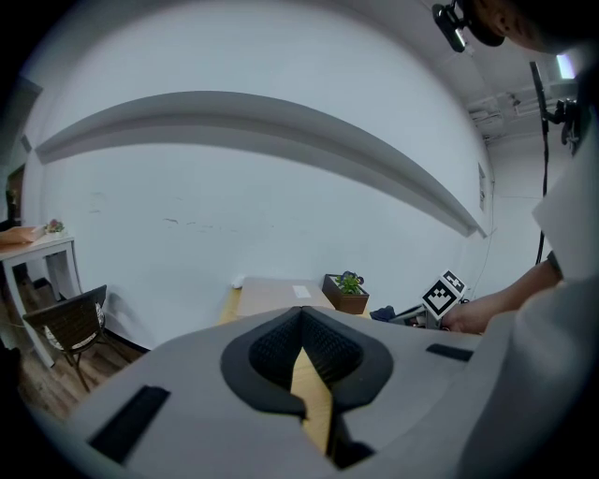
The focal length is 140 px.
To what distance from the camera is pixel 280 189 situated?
1.861 feet

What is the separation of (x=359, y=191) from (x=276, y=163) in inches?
16.26

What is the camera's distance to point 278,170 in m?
0.550

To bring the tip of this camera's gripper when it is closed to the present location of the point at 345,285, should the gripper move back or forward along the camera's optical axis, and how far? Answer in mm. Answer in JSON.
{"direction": "forward", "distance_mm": 427}

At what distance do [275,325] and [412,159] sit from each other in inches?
32.13

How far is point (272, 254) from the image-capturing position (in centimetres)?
60.8

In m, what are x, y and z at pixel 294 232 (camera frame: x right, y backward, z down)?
(-0.026, -0.614, -0.033)

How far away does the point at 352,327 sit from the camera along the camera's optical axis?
74 millimetres

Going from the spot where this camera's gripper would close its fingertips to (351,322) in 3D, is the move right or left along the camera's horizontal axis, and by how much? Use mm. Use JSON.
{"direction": "right", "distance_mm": 25}

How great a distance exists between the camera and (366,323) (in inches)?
3.08

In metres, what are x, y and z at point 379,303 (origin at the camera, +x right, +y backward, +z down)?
(0.522, -0.813, 0.419)

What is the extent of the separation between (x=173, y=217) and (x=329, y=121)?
29.37 inches

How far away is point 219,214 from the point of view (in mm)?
532

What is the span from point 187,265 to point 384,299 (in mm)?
1136

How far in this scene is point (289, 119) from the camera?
0.459m

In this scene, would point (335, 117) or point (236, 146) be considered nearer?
point (335, 117)

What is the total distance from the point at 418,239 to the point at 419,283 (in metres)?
0.380

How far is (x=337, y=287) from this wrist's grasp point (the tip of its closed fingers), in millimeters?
485

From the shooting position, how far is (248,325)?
0.257 ft

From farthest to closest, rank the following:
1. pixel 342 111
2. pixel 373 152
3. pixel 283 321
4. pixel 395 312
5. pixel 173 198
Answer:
pixel 395 312 > pixel 373 152 > pixel 173 198 > pixel 342 111 > pixel 283 321

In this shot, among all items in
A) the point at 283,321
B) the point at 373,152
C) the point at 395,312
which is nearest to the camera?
the point at 283,321

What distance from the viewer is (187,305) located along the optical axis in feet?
1.812

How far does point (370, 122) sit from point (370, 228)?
19.62 inches

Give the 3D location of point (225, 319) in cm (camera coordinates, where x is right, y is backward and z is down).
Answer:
(-23.5, -37.8, 25.0)

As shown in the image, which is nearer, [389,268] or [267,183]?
[267,183]

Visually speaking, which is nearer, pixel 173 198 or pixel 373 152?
pixel 173 198

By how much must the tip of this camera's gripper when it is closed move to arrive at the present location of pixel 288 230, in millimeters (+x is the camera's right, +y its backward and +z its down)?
(-58, -497, -95)
